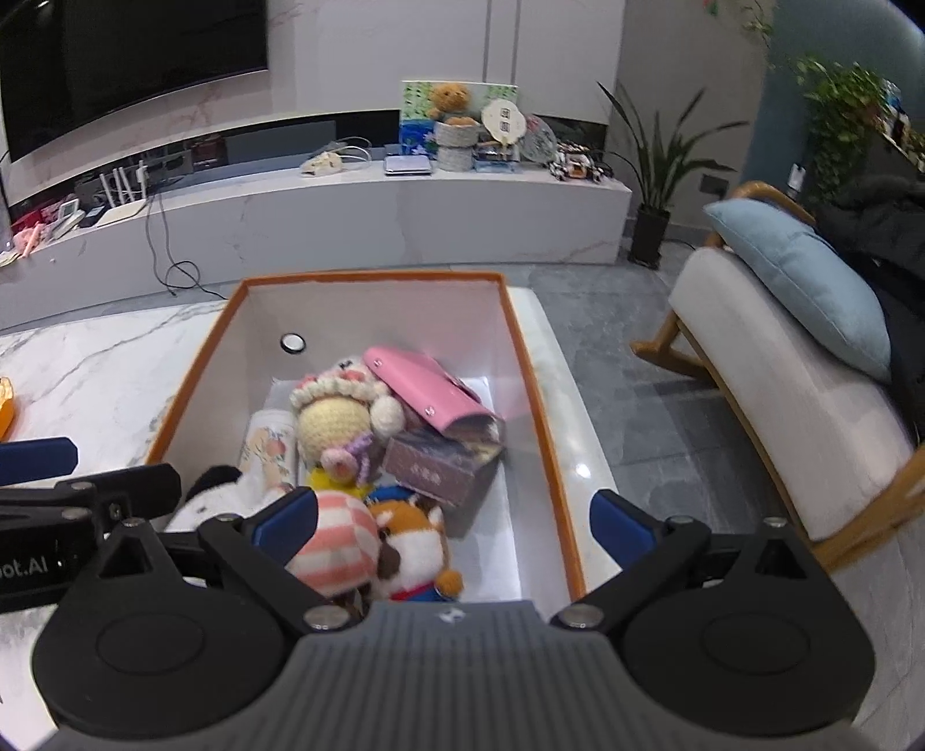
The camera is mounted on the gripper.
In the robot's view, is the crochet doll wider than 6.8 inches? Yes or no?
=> No
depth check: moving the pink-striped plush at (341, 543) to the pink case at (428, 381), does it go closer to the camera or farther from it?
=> Farther
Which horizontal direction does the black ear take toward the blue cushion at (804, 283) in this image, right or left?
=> Right
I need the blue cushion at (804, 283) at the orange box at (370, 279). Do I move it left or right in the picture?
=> Left
